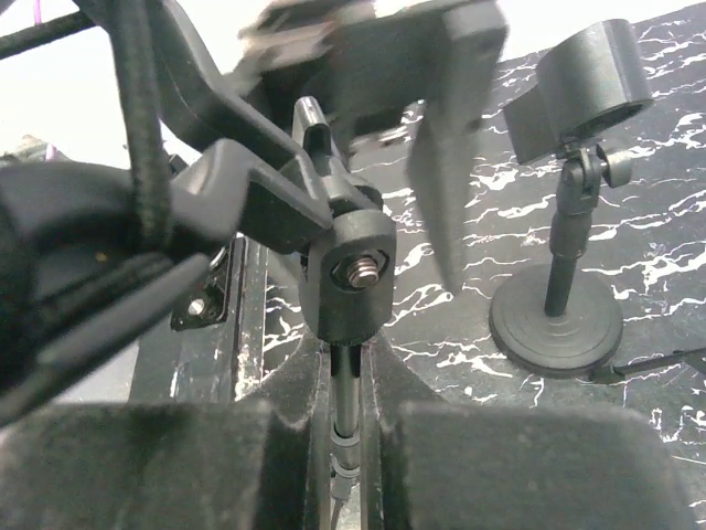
If I'm looking through this camera, how far away is the spot at column 628, row 162, in inches?
9.6
Are the camera and the spot at column 673, row 288 less than 8 inches apart? Return a boolean.
False
the depth at the spot at column 248, row 74, in inches?
5.6
Which is further off, the spot at column 519, row 141 or the spot at column 267, row 320?
spot at column 267, row 320
Let me know the depth of the spot at column 210, row 173. (in inches)
2.8
Find the real distance, not the image one, between the spot at column 210, row 173 and the spot at column 248, row 74. (in inches)
3.5
